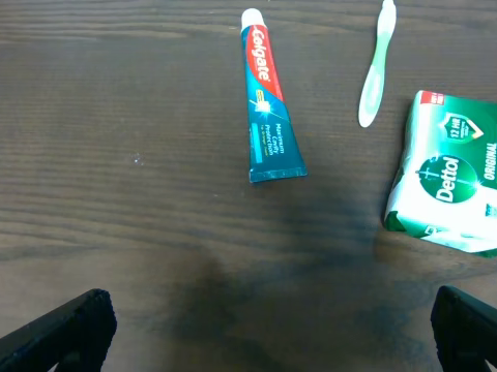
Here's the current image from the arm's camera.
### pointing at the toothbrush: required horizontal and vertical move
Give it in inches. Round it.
right: 3 inches; up: 1 inch

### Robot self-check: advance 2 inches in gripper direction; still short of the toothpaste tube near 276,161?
yes

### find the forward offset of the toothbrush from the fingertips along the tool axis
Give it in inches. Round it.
6 inches

